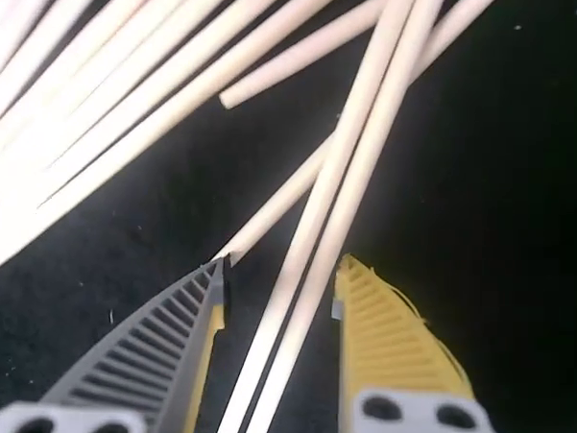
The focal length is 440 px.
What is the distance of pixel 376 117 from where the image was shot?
0.11 m

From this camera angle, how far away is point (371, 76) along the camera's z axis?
112mm

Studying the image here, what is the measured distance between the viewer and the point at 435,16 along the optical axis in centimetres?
10.8

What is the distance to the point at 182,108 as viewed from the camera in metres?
0.12

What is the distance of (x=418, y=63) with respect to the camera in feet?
0.37

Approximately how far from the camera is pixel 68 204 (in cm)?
13.0

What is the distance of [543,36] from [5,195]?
15.5 cm

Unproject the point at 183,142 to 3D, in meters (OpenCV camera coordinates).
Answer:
(-0.030, -0.021, 0.122)

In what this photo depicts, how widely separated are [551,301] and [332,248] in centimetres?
6.2

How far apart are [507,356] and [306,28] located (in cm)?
10.7

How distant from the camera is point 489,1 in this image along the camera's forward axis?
10.7 centimetres

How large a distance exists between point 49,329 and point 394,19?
13.9cm

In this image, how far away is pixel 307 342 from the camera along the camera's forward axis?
13.5 centimetres

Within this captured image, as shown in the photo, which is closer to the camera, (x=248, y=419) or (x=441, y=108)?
(x=441, y=108)

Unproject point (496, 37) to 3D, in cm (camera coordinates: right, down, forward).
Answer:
(5.1, -4.4, 10.9)

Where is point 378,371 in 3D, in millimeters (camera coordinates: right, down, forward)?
(18, 30, 88)

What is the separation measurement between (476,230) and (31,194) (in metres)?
0.13

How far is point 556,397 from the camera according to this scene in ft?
0.43

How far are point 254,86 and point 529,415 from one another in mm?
125

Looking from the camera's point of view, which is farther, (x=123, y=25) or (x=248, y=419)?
(x=248, y=419)
